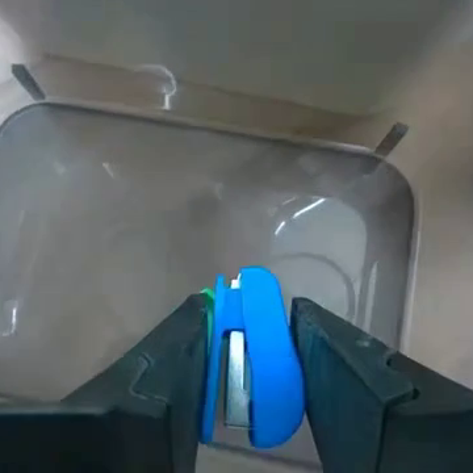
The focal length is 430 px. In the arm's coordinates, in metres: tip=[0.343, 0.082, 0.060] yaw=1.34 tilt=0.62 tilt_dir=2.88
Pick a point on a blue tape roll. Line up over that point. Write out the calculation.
Blue tape roll: at (256, 355)
Going straight down, the gripper lands at: (250, 315)
Offset right in the image ≈ -0.001 m
Offset up in the image ≈ -0.009 m
Image right, in the arm's axes = (cos(yaw), sin(yaw)) = (cos(1.34), sin(1.34)) = (0.229, 0.973)
Image up, in the arm's axes = (-sin(yaw), cos(yaw)) = (-0.973, 0.229)
Move = offset right * image right + offset up * image up = -0.001 * (0.229, 0.973) + (-0.009) * (-0.973, 0.229) = (0.009, -0.003) m
Goal = tip + move = (0.343, 0.082) + (0.009, -0.003) = (0.352, 0.079) m
Distance to move = sqrt(0.009^2 + (-0.003)^2) = 0.009 m
Lined up already (within 0.02 m)? 0.009 < 0.02, so yes
